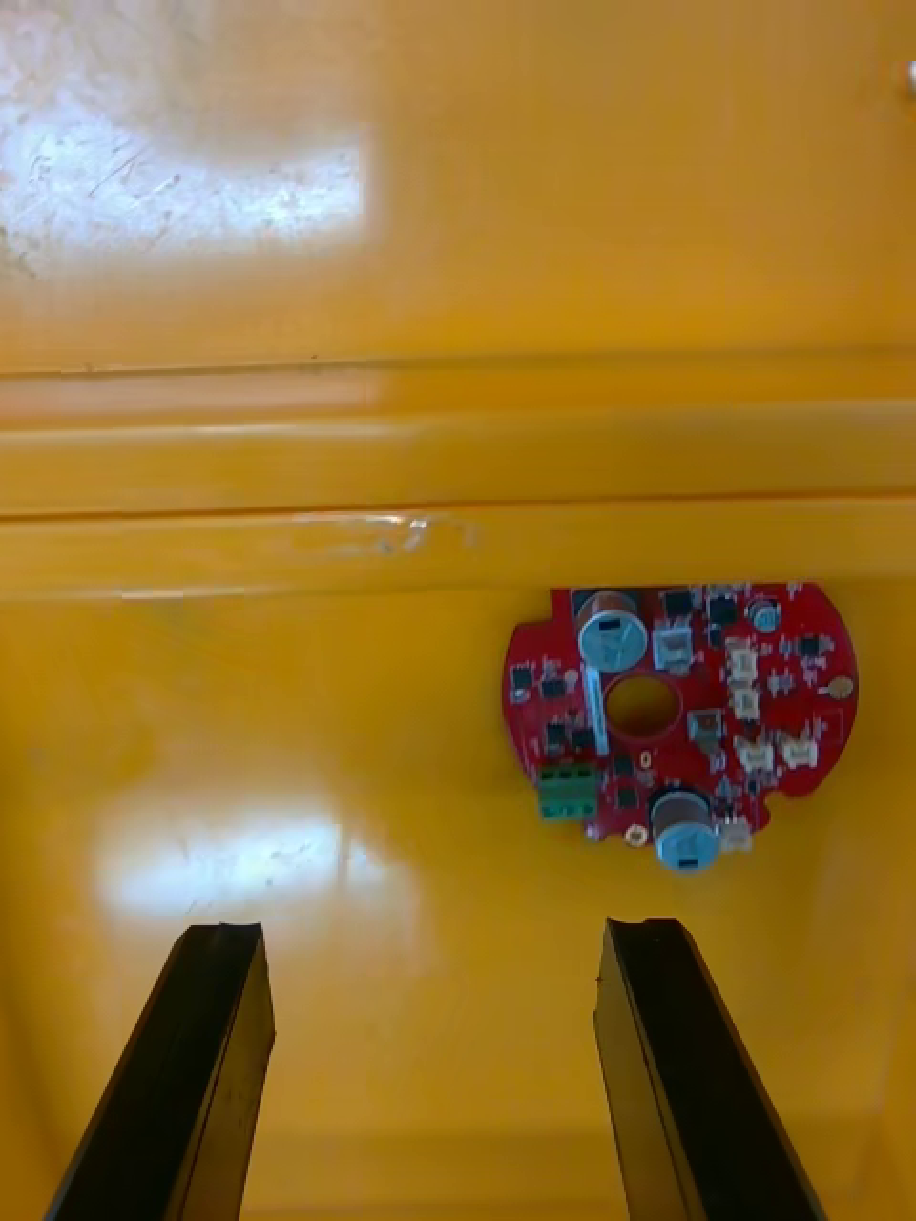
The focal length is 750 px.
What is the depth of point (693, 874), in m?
0.227
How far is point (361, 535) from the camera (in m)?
0.126
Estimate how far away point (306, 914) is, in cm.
23.2
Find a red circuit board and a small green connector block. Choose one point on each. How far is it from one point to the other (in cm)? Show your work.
Red circuit board: pixel (806, 676), depth ≈ 19.1 cm
Small green connector block: pixel (563, 790), depth ≈ 20.4 cm
Difference in the image plane ≈ 6.8 cm
Depth difference = 20.4 − 19.1 = 1.3 cm
Total distance = √(difference in the image plane² + depth difference²) = √(6.8² + 1.3²) = 6.9 cm
